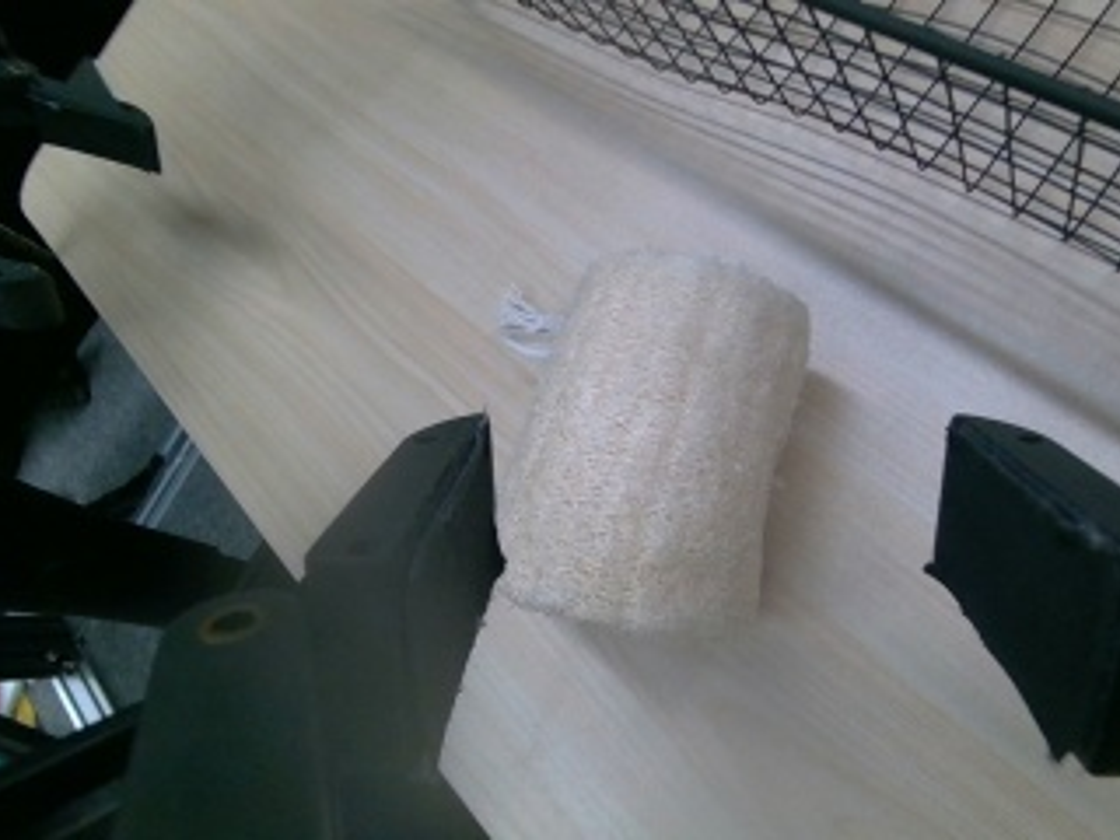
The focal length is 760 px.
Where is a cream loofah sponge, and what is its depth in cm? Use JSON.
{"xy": [631, 502], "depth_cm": 14.9}
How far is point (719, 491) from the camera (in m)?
0.153
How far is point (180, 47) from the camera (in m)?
0.371
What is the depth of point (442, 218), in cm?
27.0
